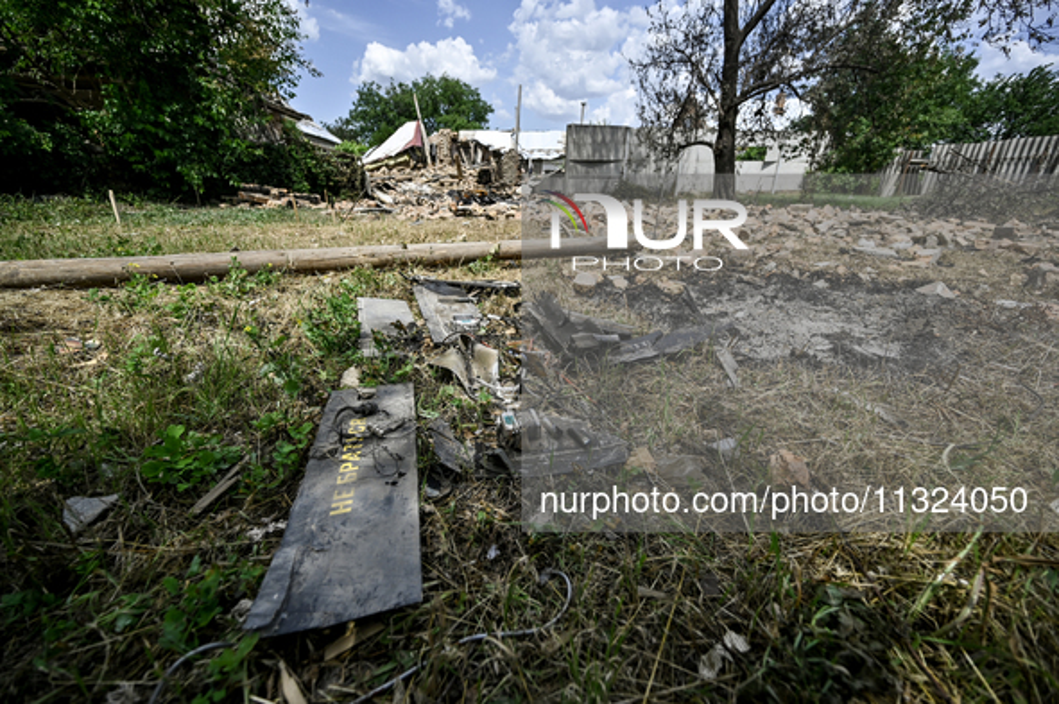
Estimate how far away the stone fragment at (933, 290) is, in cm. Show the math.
Edges: (916, 289), (955, 296)
True size: about 31.5 cm
Size in pixels = sqrt((955 - 916)^2 + (296 - 289)^2) = 40 px
Focal length: about 400 px
Distance = focal length * true size / size in pixels = 400 * 31.5 / 40 = 315.0 cm
